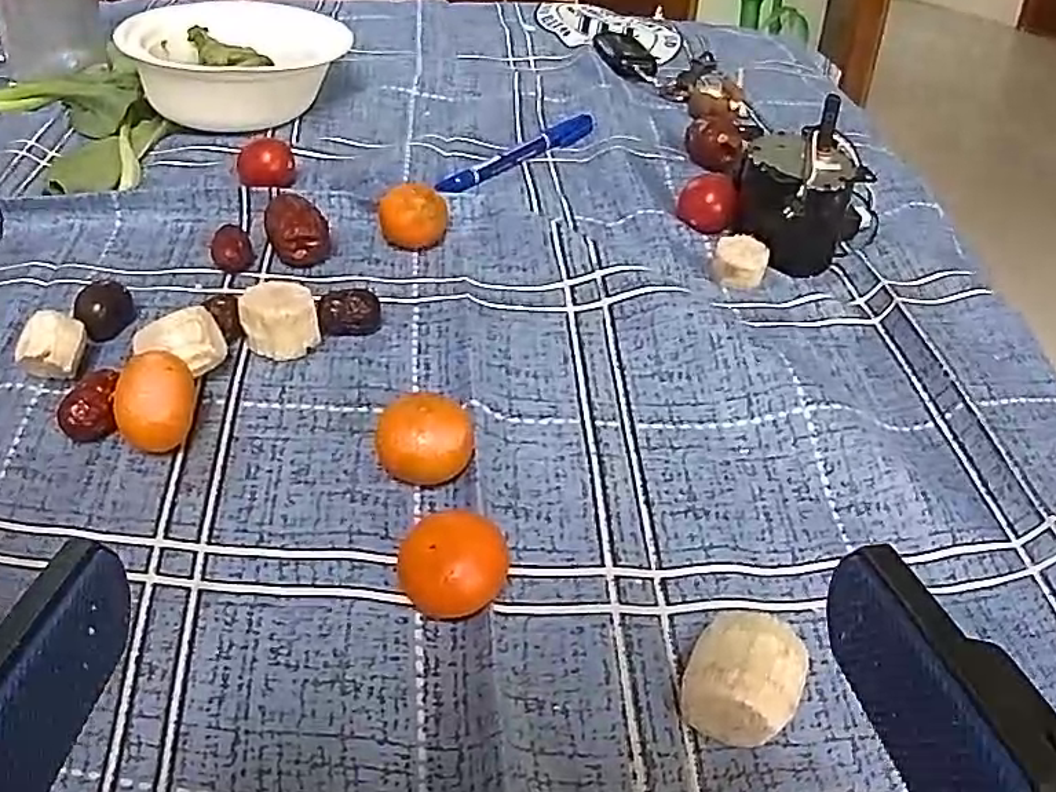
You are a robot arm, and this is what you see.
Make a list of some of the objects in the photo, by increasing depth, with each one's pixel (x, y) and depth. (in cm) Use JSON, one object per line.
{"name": "peeled banana piece", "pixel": [744, 679], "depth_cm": 19.6}
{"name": "dried red date", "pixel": [84, 413], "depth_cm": 28.7}
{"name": "peeled banana piece", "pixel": [50, 343], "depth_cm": 30.3}
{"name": "peeled banana piece", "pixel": [192, 334], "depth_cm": 31.0}
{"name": "peeled banana piece", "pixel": [278, 320], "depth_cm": 33.1}
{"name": "dried red date", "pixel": [357, 311], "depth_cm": 34.6}
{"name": "dried red date", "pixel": [231, 249], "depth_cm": 37.8}
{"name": "dried red date", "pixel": [298, 233], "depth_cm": 38.0}
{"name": "red cherry tomato", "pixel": [706, 203], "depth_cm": 42.0}
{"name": "red cherry tomato", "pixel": [262, 163], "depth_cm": 43.9}
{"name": "dried red date", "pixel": [713, 142], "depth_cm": 48.0}

